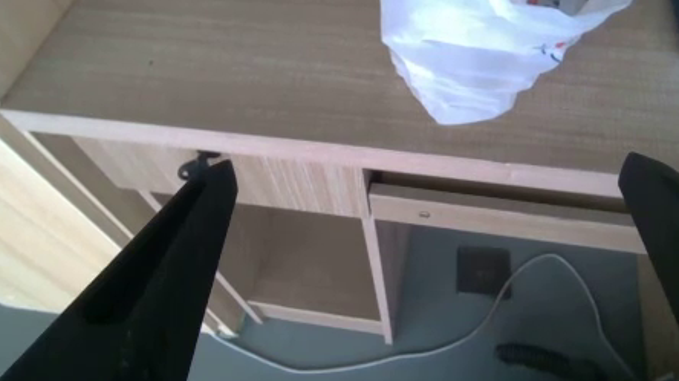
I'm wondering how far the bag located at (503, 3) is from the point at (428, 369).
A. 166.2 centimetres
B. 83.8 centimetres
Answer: B
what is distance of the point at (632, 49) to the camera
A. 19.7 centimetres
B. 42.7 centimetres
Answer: B
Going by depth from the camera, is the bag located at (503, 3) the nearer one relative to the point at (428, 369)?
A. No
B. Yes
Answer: B
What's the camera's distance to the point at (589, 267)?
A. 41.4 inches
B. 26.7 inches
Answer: A
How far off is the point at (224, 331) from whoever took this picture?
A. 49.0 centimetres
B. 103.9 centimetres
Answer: B
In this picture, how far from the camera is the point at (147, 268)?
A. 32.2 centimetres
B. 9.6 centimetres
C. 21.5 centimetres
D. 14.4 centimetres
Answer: B
